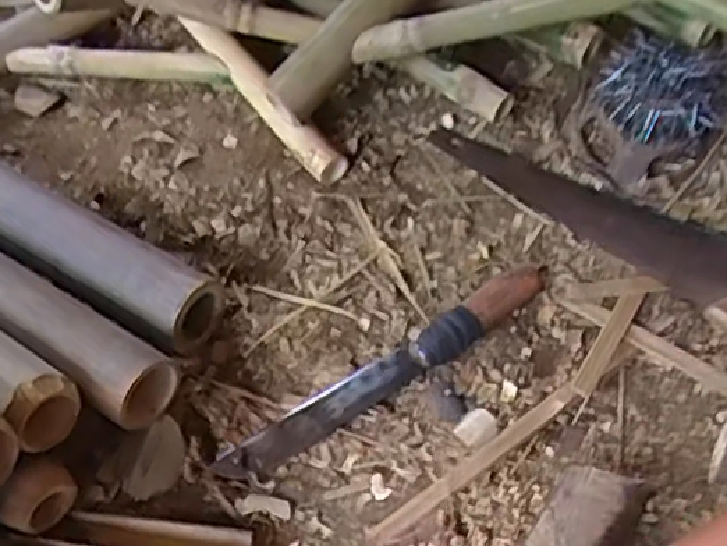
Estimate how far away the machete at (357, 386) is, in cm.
77.1
